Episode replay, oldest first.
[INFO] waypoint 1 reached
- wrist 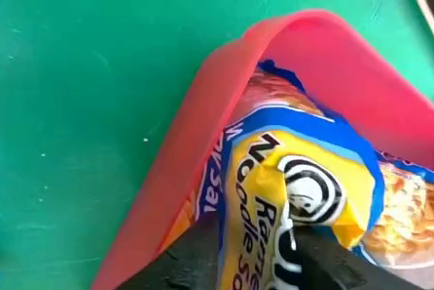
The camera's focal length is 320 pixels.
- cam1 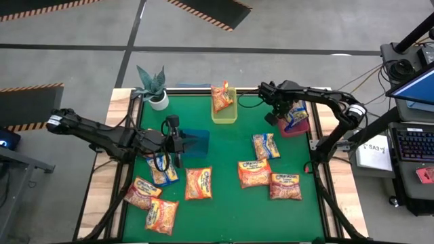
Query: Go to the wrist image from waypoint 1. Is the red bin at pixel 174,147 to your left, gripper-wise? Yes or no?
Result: yes
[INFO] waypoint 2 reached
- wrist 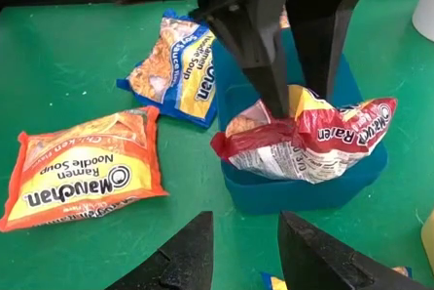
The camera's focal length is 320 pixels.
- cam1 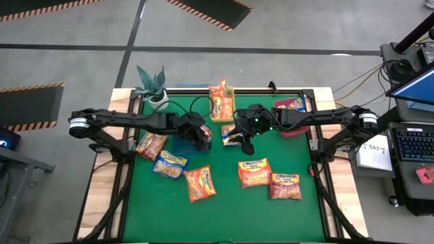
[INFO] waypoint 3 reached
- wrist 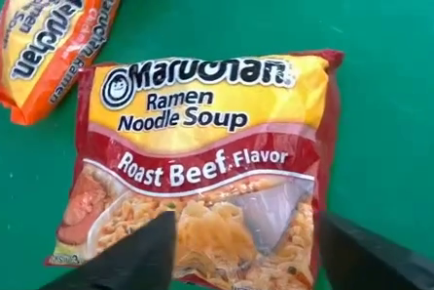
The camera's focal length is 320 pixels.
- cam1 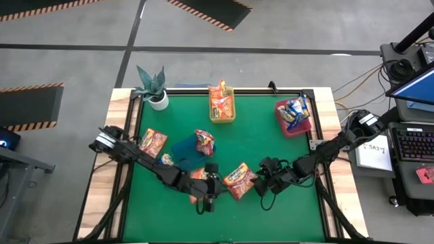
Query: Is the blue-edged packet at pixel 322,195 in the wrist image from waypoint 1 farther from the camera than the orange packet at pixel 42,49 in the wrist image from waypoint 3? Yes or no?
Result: no
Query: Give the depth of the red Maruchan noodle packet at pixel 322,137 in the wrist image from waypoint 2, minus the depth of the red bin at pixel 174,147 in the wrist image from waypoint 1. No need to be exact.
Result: 6 cm
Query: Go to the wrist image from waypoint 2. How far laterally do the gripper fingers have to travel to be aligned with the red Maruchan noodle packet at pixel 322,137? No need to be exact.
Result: 5 cm to the right
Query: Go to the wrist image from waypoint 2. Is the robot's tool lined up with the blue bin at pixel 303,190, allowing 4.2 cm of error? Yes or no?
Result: no
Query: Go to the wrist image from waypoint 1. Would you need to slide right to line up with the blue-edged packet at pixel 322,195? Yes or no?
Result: yes
